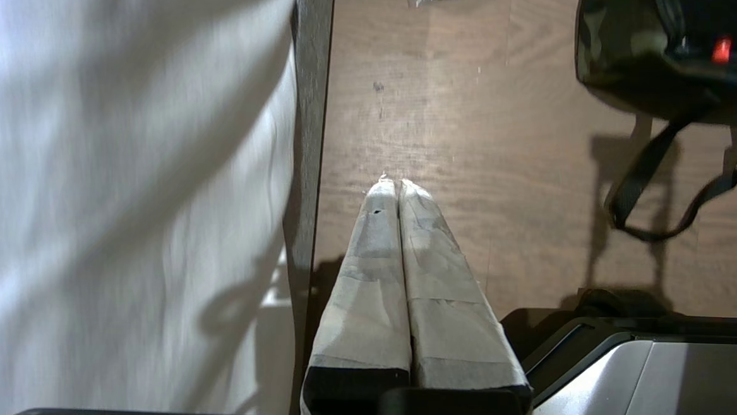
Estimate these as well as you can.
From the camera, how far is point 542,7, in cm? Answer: 61.8 centimeters
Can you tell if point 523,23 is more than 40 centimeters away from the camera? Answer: Yes
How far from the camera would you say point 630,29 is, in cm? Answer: 50.4 centimeters
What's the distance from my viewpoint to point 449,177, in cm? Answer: 61.6 centimeters
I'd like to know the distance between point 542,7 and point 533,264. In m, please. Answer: 0.382 meters
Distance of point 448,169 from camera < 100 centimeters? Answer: Yes
